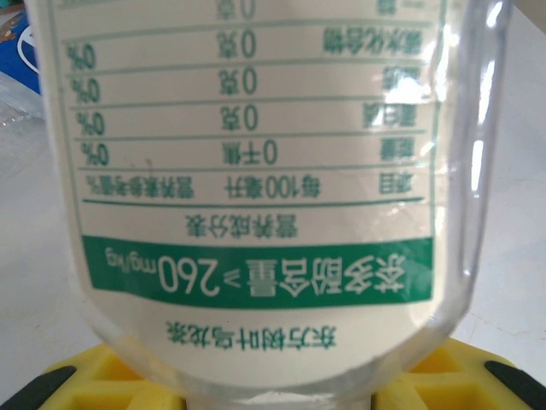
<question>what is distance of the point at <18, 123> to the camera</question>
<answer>23.2 cm.</answer>
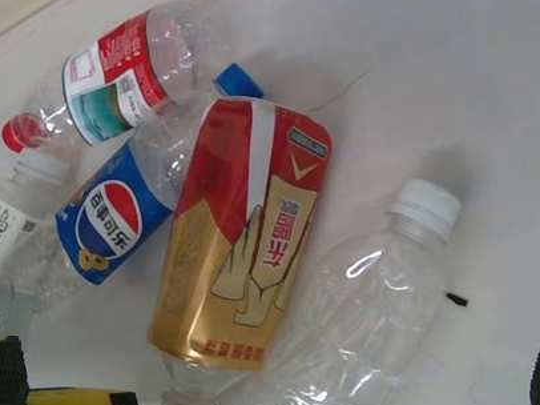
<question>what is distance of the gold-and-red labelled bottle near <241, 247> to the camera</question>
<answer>26.5 cm.</answer>
